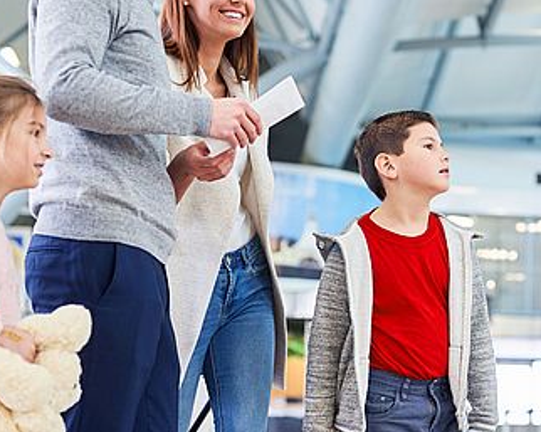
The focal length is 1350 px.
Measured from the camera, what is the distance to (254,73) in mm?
3507

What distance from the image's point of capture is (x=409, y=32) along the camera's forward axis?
31.7 meters

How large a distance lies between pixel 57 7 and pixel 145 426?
33.7 inches

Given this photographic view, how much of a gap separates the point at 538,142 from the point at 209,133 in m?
34.3

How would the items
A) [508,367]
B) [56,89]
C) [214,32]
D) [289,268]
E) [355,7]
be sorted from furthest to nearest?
[508,367] → [289,268] → [355,7] → [214,32] → [56,89]

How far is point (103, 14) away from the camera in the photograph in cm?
269

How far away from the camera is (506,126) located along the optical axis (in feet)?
117

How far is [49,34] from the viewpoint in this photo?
8.74ft

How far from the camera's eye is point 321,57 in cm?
2495

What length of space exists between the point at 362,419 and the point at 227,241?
0.56 m

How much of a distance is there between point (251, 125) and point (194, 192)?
583 mm

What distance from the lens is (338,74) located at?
23.4m

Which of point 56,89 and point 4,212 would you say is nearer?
point 56,89

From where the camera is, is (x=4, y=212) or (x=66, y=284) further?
(x=4, y=212)

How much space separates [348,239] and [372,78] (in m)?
19.9

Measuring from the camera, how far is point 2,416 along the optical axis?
2.35 m

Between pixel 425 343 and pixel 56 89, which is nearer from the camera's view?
pixel 56 89

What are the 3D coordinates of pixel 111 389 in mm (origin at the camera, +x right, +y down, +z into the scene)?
(-306, 334, 2593)

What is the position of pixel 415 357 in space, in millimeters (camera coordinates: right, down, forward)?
(366, 357, 3436)

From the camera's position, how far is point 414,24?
28840 millimetres

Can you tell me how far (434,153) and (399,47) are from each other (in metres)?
24.0

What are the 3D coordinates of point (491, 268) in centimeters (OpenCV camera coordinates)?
(571, 136, 3546)

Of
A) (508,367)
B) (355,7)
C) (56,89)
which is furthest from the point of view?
(508,367)
